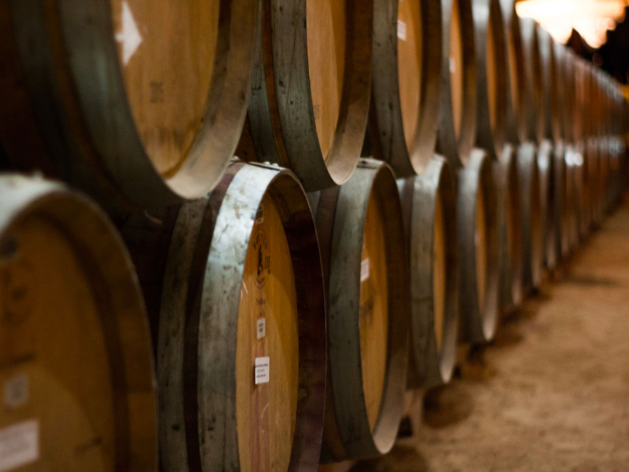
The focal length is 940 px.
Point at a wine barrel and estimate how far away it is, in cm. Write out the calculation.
Location: (365, 310)
Opposite edges: (365, 159), (365, 456)
Size in pixels = 456 − 159 = 297 px
True size ≈ 61.7 cm
Distance = focal length × true size / size in pixels = 940 × 61.7 / 297 = 195.3 cm
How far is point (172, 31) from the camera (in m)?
1.335
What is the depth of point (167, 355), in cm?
135.2
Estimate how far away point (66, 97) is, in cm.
112.6
